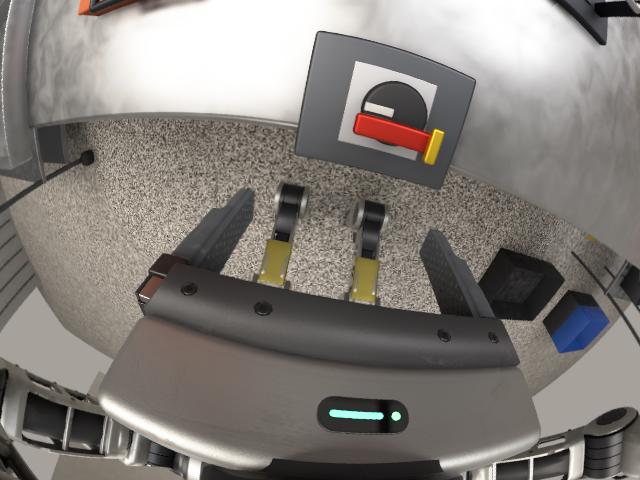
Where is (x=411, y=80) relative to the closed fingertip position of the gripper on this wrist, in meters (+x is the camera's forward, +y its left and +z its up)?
(0.020, -0.064, 0.125)

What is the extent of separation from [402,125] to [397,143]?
1.3 centimetres

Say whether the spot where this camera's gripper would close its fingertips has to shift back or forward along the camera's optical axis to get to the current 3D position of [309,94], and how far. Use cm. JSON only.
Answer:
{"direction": "forward", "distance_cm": 3.6}

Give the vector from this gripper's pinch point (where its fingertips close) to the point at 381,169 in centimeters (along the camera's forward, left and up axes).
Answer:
(6.9, -4.3, 5.5)

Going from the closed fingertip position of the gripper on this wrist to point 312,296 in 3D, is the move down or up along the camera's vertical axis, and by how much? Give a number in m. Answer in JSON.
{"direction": "down", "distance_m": 0.026}

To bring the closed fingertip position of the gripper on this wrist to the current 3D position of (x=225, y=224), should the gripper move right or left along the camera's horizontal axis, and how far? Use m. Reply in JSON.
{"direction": "left", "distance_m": 0.057}

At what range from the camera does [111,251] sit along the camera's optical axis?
154.6cm

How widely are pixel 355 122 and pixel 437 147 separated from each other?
58mm

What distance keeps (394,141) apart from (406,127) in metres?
0.013

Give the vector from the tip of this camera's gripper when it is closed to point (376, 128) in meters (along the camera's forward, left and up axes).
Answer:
(0.000, -0.024, 0.064)

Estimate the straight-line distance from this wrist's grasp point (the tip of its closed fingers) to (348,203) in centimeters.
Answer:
105.8

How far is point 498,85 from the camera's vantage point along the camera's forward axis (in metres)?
0.168

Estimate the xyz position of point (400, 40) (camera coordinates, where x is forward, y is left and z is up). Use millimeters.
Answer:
(163, -71, 177)

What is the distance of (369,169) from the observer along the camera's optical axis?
0.222 meters

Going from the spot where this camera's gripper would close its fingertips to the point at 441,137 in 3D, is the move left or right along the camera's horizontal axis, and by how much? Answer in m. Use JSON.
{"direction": "right", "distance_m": 0.068}

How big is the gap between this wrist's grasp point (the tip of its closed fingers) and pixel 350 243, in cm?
117.3

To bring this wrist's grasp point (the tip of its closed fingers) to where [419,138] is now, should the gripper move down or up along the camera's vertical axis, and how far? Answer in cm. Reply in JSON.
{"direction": "up", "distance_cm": 5.9}

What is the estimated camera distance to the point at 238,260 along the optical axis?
144.7cm

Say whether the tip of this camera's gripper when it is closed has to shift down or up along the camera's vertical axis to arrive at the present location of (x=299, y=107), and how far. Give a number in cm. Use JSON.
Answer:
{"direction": "up", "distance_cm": 11.2}

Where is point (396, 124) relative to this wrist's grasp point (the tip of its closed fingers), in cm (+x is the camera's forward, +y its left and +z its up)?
(-0.3, -3.7, 6.7)
